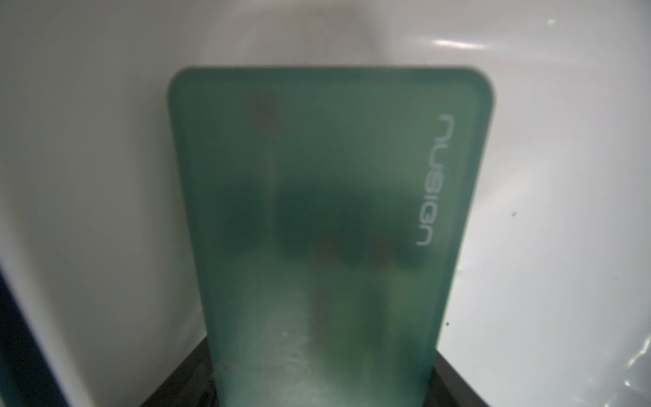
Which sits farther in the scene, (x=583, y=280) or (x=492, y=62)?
(x=583, y=280)

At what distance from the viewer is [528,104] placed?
7.9 centimetres

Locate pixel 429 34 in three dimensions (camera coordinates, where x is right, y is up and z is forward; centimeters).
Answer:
(3.6, 5.1, 7.2)

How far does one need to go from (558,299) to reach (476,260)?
4.2 cm

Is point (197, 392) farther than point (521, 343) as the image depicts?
No

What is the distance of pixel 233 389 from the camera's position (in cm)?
6.6

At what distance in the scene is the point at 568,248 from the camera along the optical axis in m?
0.094

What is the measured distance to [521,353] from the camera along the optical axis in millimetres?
115

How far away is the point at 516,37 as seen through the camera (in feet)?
0.233

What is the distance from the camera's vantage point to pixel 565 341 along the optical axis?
11.0cm

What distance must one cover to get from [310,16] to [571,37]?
3.15 inches

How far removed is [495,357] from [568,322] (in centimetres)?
3.6

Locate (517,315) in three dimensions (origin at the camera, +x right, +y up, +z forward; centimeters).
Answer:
(9.6, -4.8, 10.8)

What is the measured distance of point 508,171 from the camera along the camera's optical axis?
0.283 ft

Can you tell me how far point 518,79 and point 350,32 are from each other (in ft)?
0.191

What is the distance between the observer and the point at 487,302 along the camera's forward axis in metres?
0.107

